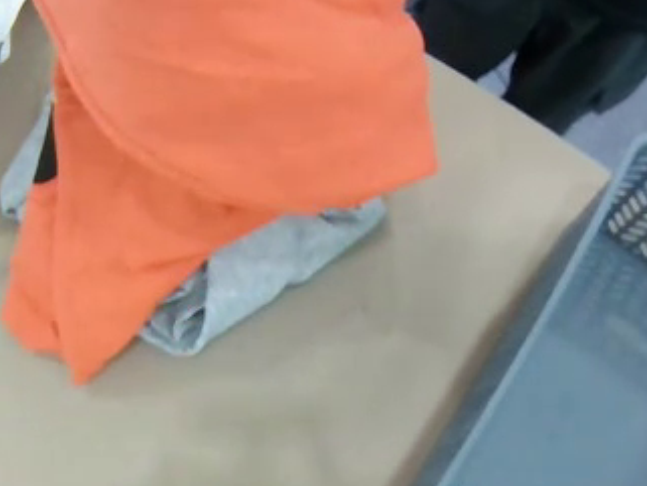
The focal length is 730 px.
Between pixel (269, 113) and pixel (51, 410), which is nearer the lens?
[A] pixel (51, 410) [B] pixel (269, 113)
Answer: B
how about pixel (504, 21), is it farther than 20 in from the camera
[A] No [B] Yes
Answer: B
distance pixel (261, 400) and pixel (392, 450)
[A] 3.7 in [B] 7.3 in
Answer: A
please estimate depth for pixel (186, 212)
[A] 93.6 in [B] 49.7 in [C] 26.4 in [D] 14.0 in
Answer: D
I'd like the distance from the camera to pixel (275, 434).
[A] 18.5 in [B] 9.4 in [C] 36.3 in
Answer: A
